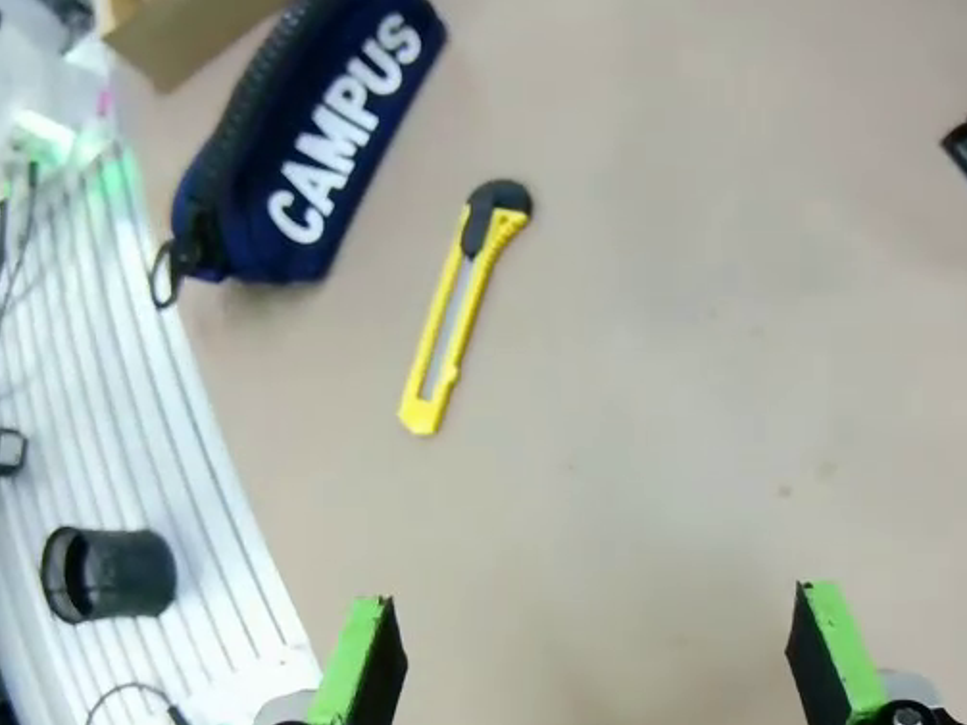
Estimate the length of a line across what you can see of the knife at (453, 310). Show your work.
Physical size ≈ 14.6 cm
Edges: (404, 425), (511, 180)
Size in pixels = √((511 - 404)² + (425 - 180)²) = 267 px
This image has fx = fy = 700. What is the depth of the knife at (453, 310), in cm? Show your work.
Depth = focal length × physical size / size in pixels = 700 × 14.6 / 267 = 38.3 cm
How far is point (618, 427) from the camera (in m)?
0.350
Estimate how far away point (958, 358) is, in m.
0.323
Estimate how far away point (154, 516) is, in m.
0.553
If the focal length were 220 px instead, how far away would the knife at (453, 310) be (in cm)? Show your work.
Depth = focal length × physical size / size in pixels = 220 × 14.6 / 267 = 12.0 cm
